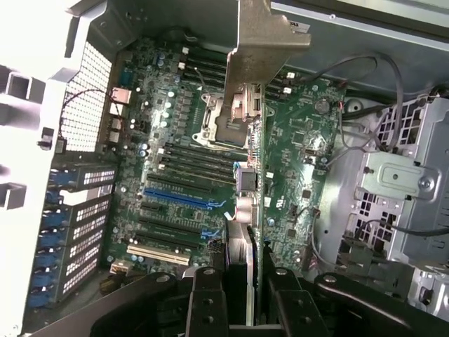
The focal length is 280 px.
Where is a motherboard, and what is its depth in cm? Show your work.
Pixel: (191, 158)
Edge pixels: (114, 152), (322, 188)
Size in pixels = √((322 − 114)² + (188 − 152)²) = 211 px
True size ≈ 29.3 cm
Distance = focal length × true size / size in pixels = 280 × 29.3 / 211 = 38.9 cm
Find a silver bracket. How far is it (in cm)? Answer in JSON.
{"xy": [267, 41], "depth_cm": 8.7}
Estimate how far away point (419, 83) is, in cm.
33.6
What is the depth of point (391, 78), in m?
0.334
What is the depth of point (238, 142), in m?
0.380
